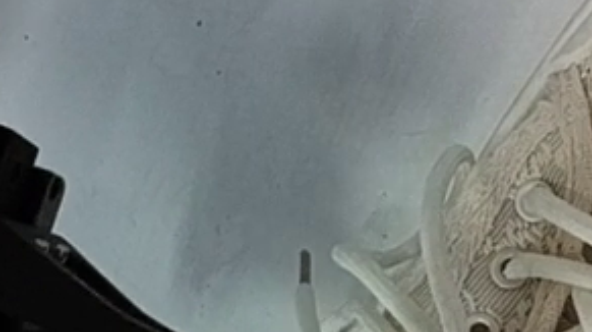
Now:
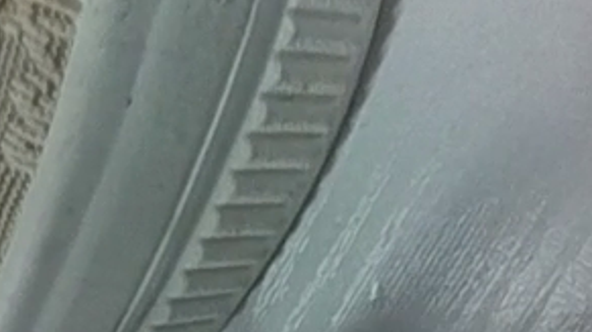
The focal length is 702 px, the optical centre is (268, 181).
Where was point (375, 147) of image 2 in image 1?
out of view
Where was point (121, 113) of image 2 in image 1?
out of view
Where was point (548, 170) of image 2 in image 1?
out of view
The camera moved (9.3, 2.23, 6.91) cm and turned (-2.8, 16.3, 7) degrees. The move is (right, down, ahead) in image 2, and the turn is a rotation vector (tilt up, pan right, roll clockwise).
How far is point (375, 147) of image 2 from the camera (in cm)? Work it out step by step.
In image 1: out of view, so can't triangulate
Depth ≈ 9.4 cm
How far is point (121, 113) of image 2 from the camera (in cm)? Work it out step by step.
In image 1: out of view, so can't triangulate
Depth ≈ 6.6 cm
